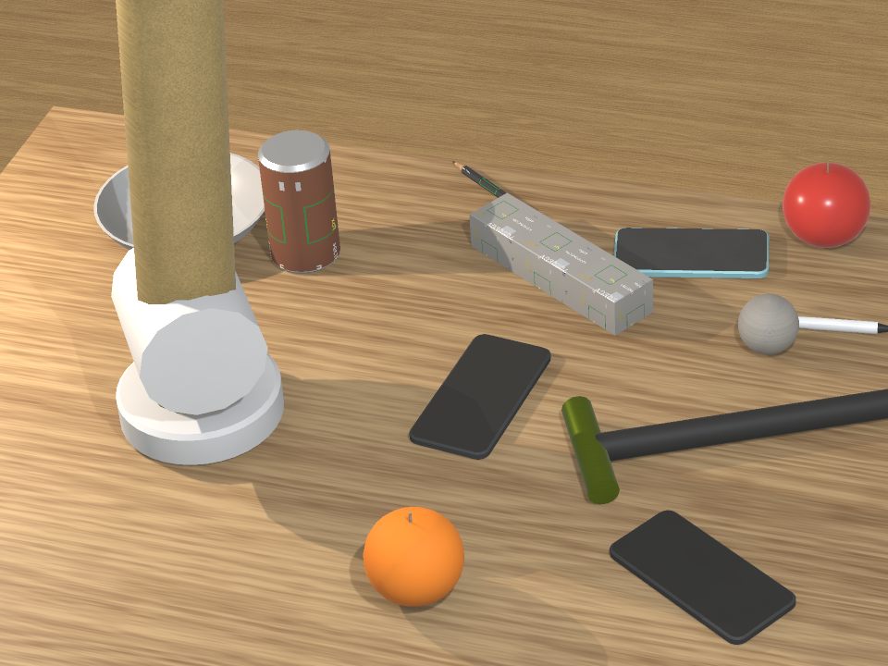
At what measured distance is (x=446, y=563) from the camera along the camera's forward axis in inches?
77.47

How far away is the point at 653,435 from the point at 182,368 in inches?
15.62

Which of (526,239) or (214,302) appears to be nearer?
(214,302)

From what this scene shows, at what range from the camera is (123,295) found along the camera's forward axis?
7.014ft

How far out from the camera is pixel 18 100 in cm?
420.1

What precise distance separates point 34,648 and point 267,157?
0.535 m

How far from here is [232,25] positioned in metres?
4.348

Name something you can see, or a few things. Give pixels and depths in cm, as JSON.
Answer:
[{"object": "phone", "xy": [703, 576], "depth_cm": 200.2}, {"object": "hammer", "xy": [702, 432], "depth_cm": 211.9}]

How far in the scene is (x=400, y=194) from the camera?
2.453 m

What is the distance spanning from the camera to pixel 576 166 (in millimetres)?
3952

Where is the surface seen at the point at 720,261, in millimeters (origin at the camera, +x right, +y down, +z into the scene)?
(254, -66, 2325)

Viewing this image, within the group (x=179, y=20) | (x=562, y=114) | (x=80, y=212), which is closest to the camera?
(x=179, y=20)

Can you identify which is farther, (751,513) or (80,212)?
(80,212)

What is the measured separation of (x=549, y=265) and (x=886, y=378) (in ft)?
1.052

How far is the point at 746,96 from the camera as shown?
407.9cm

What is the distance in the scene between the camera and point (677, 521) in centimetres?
205.4

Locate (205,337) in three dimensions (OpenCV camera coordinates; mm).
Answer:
(-197, 3, 2086)

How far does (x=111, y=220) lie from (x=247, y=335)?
0.364 meters
